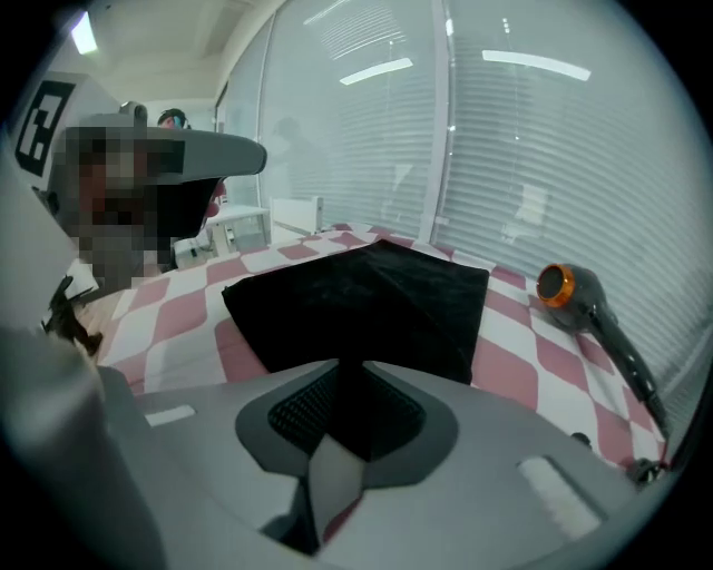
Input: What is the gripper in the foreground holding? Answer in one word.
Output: Nothing
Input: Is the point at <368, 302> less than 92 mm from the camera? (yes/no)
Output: no
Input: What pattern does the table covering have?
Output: It has a checkered pattern of pinkish-red and white.
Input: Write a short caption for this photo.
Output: A wide-angle view from a gripper shows a dark cloth item and a hair dryer on a covered table.
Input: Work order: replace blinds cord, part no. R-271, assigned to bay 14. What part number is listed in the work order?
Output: The part number listed is R-271.
